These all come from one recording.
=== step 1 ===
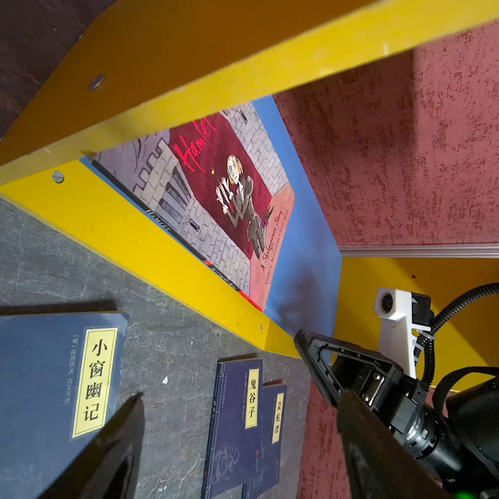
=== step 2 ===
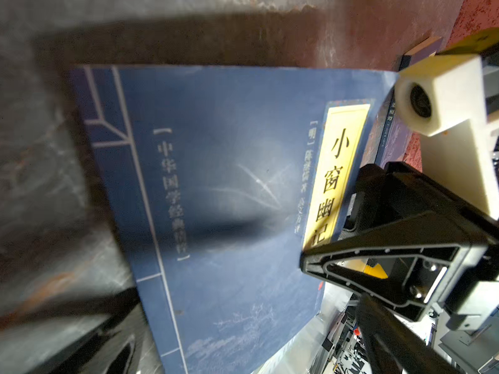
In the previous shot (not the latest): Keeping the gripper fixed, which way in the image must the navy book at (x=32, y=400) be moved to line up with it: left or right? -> right
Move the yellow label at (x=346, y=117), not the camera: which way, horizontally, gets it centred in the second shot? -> left
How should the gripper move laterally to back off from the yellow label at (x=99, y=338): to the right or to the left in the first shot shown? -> right
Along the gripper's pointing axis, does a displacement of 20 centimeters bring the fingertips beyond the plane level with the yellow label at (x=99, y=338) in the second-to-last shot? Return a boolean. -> true
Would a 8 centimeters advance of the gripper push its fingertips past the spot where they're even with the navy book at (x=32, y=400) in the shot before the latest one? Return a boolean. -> false
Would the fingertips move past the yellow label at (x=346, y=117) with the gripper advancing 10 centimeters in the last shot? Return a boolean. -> true
